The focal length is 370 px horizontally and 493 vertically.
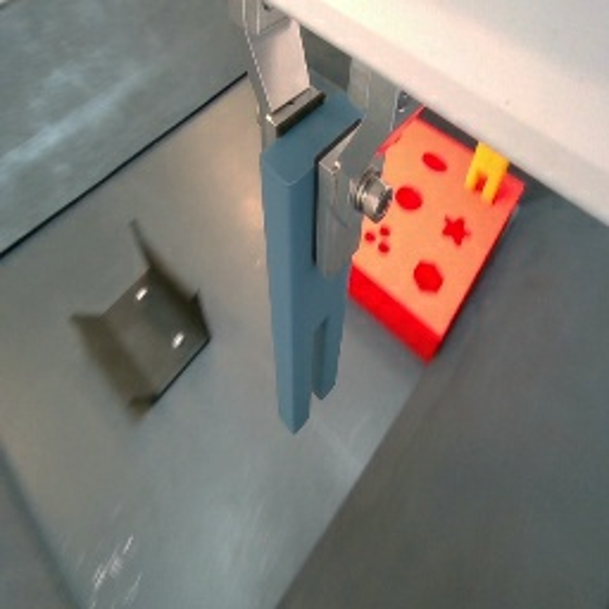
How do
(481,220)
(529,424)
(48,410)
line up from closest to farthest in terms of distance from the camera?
1. (529,424)
2. (48,410)
3. (481,220)

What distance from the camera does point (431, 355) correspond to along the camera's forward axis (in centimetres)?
42.3

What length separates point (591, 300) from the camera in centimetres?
33.4

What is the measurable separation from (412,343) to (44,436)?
1.374ft

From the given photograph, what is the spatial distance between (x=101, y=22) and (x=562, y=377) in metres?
0.689

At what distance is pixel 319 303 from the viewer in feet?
0.534

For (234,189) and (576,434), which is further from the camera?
(234,189)

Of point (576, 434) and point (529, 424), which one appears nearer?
point (576, 434)

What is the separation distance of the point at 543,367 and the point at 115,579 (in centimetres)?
41.2

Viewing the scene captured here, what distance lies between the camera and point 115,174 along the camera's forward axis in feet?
1.890

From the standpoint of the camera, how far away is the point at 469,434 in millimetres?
320

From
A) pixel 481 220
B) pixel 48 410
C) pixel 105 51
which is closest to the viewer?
pixel 48 410

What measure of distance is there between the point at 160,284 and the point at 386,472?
0.318 meters

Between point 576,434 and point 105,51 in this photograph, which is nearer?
point 576,434

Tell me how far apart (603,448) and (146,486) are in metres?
0.388

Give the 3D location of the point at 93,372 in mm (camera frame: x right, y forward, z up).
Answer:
(-239, 434, -60)

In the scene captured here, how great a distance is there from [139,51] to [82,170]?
0.173 m

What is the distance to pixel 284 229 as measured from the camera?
123 mm

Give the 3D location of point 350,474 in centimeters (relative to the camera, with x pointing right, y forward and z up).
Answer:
(5.5, 38.2, -13.2)

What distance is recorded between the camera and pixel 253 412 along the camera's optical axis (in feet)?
1.348

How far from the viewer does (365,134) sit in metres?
0.105

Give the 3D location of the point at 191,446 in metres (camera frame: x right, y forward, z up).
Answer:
(-0.113, 0.395, -0.114)

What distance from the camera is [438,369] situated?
0.406 m
